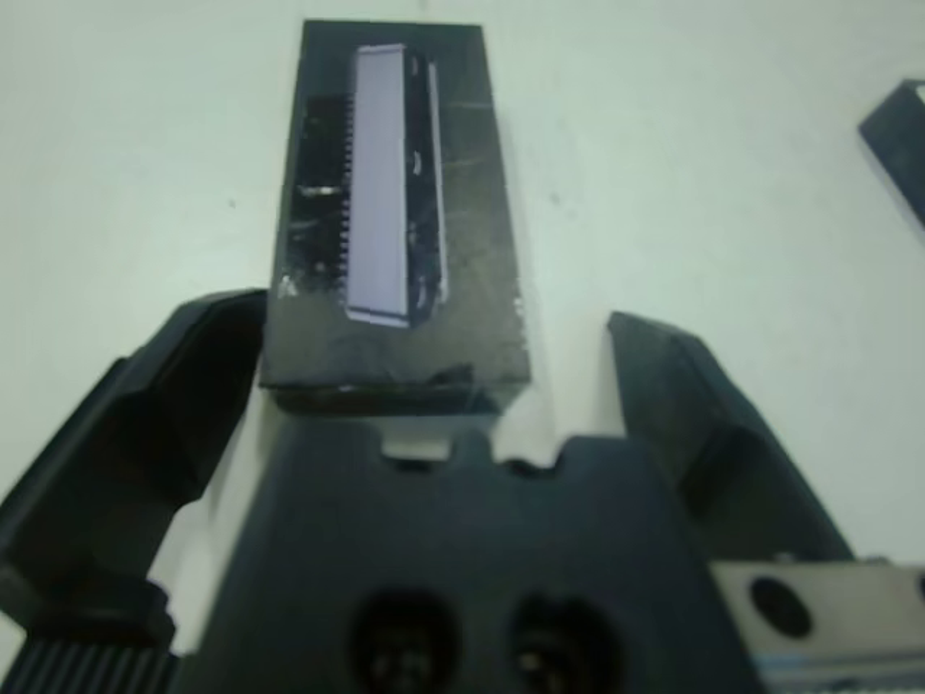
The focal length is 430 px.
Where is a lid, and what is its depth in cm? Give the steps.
Position in the image: (390, 217)
Endpoints: (280, 216), (510, 220)
Size in the image = √((510 − 280)² + (220 − 216)²) = 230 px
Actual size ≈ 5.5 cm
Distance from the camera = focal length × actual size / size in the image = 430 × 5.5 / 230 = 10.3 cm
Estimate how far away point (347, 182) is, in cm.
10.5
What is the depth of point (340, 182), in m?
0.105
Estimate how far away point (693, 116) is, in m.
0.149
